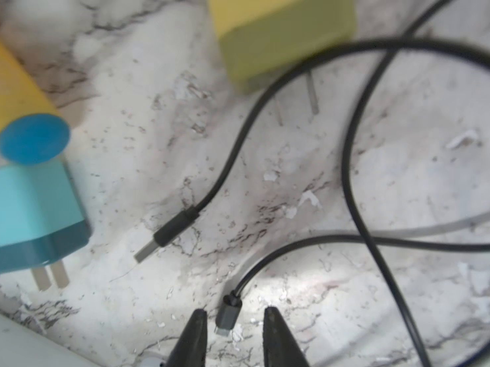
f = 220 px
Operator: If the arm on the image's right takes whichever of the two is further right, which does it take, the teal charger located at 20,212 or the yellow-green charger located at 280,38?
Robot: the yellow-green charger
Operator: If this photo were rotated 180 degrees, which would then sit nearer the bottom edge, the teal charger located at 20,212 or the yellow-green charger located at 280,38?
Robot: the yellow-green charger
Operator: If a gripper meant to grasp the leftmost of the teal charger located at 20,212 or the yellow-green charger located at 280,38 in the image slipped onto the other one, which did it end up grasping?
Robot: the yellow-green charger
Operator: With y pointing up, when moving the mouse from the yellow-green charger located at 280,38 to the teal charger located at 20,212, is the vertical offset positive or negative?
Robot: negative
